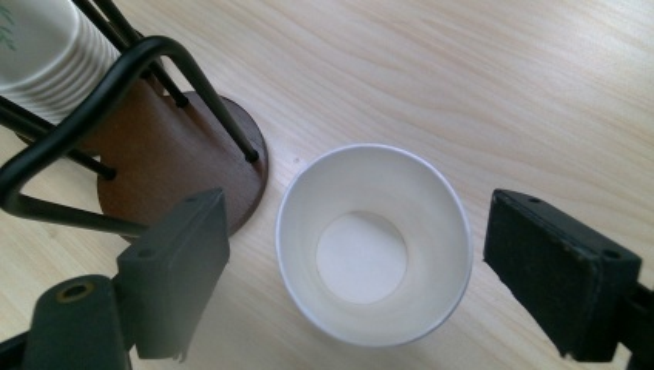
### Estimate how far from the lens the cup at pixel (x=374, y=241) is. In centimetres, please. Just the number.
19.7

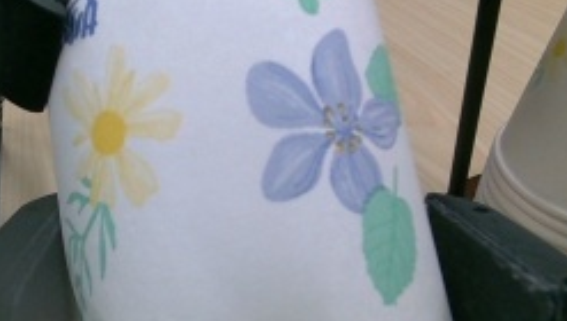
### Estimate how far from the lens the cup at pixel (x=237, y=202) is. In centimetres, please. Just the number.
6.0

